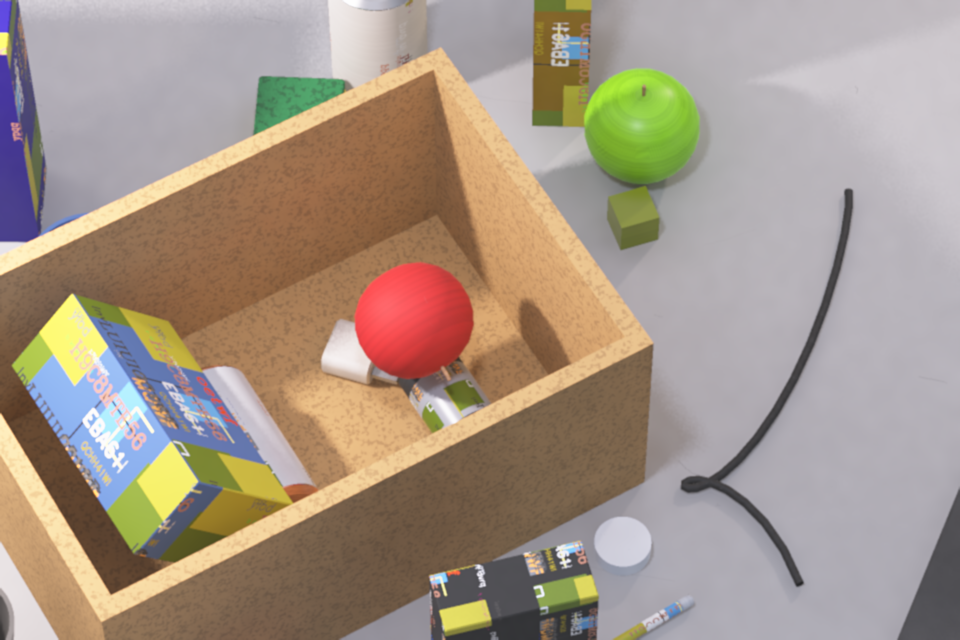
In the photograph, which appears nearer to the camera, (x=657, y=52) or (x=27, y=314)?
(x=27, y=314)

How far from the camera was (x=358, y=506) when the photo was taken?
2353 millimetres

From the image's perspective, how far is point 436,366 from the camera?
2.491 metres

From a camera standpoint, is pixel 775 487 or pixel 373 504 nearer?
pixel 373 504

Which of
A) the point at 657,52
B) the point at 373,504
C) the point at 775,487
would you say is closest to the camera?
the point at 373,504

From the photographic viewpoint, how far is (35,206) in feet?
8.567

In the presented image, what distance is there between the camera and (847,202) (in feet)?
8.688

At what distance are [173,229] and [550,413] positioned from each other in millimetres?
280

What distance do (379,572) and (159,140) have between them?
1.333 feet

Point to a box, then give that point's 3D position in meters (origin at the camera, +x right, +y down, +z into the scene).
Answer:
(147, 429), at (-0.201, 0.066, 2.370)

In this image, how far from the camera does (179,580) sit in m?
2.307

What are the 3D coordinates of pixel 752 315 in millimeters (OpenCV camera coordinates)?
(181, -3, 2606)

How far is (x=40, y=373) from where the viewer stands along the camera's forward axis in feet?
7.977

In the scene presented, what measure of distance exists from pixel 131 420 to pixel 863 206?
0.563 metres

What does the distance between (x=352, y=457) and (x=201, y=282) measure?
5.94 inches

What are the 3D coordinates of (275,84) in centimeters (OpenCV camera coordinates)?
(-13.9, -16.1, 267.0)

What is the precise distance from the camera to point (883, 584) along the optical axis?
249.7 cm

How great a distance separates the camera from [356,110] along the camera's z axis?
249.4 cm

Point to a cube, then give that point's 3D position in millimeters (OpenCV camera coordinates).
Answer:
(633, 218), at (103, -68, 2616)
